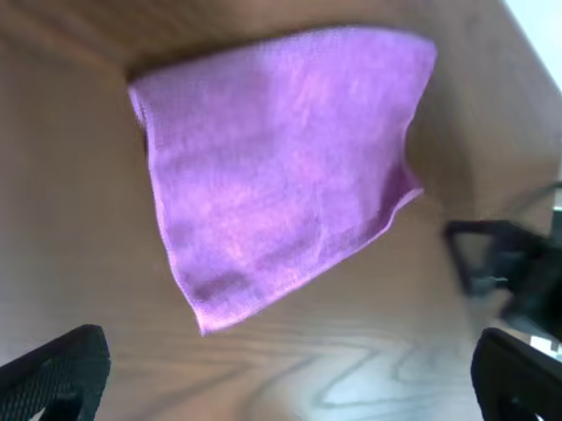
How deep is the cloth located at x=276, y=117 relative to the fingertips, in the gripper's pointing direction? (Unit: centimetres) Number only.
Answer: 22.8
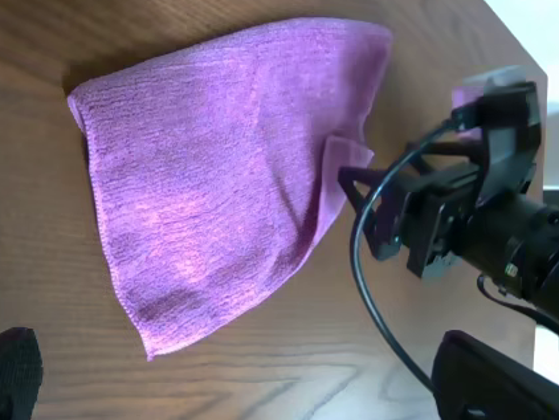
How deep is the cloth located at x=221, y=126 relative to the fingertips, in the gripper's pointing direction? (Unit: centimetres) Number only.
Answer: 23.4
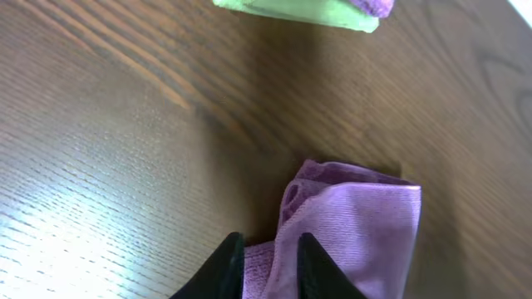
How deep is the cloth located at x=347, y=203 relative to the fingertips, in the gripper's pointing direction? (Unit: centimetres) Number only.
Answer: 10.4
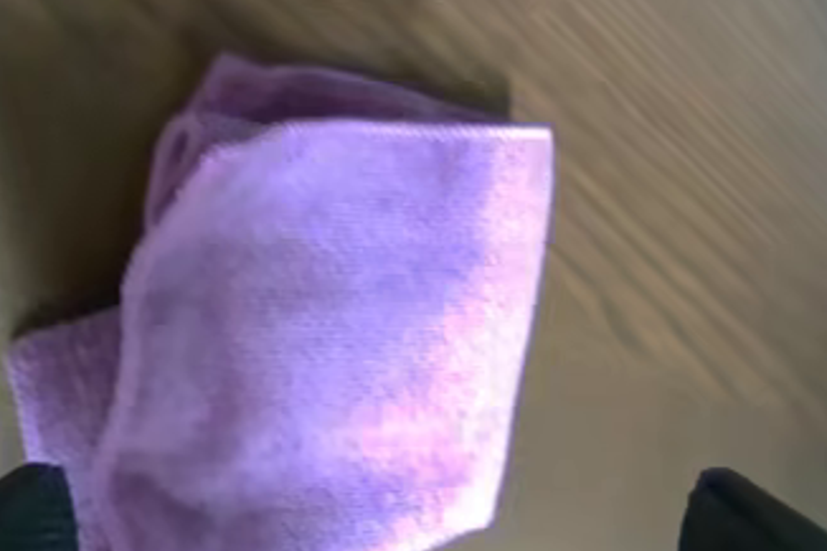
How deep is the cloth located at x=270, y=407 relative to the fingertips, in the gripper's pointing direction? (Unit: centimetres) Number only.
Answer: 10.6
